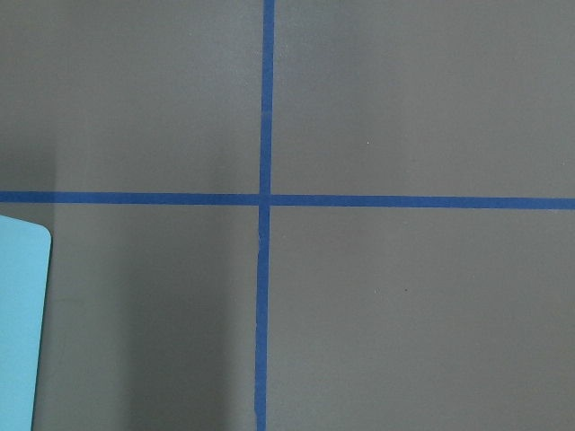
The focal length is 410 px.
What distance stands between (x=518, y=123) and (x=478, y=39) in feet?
0.283

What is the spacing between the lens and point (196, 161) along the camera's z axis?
37.5 centimetres

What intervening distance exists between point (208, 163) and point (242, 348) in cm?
16.7

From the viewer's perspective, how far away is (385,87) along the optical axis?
0.381 metres

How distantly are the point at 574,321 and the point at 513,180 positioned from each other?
135mm

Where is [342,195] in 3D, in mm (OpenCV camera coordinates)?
(50, -17, 373)

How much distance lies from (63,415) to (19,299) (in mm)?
114

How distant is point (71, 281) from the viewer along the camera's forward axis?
366 millimetres

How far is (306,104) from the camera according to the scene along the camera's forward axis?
0.379m

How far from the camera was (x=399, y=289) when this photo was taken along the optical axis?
0.367 m

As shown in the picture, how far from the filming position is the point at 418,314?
365mm

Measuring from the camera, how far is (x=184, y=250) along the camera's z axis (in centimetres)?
36.8

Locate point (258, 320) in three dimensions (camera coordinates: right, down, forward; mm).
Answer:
(-26, 93, 364)

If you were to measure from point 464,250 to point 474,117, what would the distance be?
12.2 centimetres

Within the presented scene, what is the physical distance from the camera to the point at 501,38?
1.262 feet

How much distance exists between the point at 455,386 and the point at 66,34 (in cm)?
47.4

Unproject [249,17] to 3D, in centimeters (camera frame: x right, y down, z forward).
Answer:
(-3.6, -18.3, 38.5)

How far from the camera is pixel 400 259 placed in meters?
0.369
